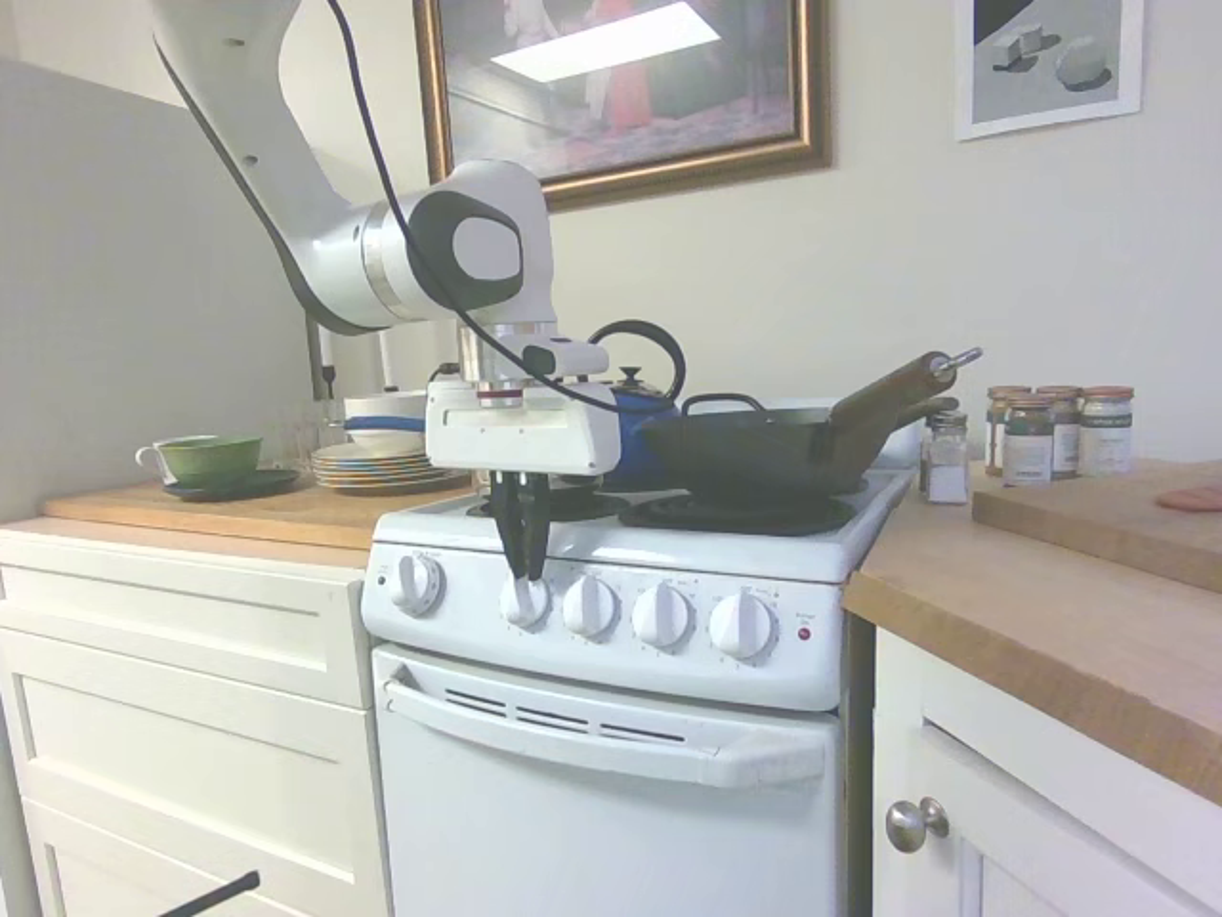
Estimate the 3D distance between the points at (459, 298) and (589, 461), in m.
0.16
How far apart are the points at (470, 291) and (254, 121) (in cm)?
18.5
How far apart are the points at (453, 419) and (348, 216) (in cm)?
19.5
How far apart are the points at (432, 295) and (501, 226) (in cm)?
7.7
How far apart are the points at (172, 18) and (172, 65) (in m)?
0.05
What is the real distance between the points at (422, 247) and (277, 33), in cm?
15.4
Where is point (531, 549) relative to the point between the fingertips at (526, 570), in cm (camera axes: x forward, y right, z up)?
-1.5, 0.7, 2.1
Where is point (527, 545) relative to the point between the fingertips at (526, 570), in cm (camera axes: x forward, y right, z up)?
-2.0, 0.4, 2.4
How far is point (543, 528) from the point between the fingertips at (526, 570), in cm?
4.2
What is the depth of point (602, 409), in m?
0.60
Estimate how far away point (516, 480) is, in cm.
65.6
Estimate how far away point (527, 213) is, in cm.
60.9
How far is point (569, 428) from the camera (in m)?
0.61
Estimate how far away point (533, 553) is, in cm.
66.6
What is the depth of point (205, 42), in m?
0.45
